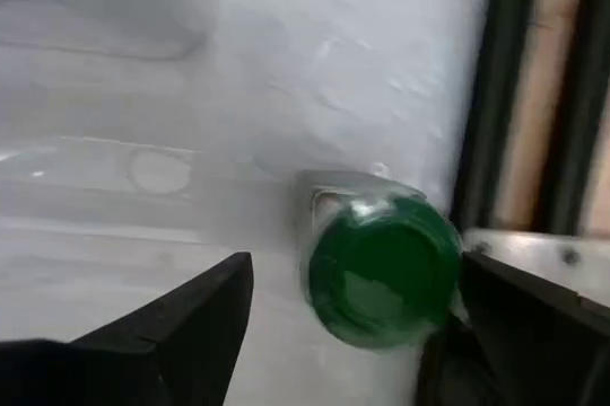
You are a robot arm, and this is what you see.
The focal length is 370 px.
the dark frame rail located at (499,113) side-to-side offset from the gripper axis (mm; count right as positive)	84
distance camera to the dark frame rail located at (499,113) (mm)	200
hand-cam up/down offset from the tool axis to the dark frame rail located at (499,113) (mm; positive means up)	33
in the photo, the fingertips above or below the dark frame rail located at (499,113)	below
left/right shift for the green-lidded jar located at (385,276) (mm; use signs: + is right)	6
